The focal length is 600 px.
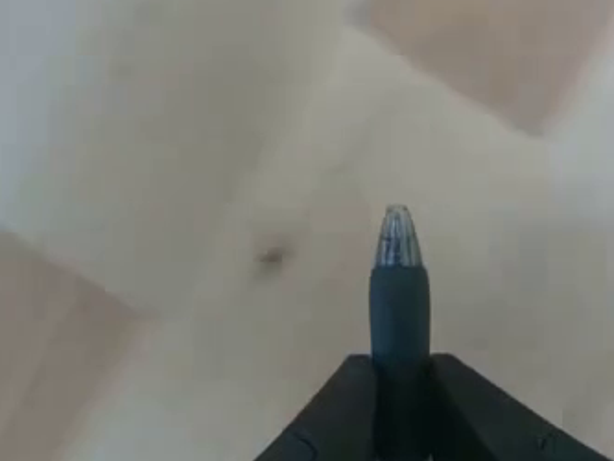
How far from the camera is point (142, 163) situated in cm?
12.8

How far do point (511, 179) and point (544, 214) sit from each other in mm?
10

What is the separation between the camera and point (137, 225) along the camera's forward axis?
129 mm

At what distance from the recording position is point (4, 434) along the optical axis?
13.5 cm

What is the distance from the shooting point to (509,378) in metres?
0.13

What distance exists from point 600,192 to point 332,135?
0.188 feet

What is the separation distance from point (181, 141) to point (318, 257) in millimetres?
37

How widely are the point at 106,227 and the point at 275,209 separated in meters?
0.04

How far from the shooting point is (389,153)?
0.12 meters

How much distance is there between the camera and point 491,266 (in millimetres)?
125

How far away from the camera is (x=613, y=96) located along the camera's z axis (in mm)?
121

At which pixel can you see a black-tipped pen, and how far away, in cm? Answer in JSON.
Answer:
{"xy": [395, 297], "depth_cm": 10.3}

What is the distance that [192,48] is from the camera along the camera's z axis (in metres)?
0.13

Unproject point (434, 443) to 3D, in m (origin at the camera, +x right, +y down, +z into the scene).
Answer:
(0.021, 0.034, 0.093)

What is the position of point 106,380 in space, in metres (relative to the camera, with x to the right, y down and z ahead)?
(-0.044, 0.033, 0.132)
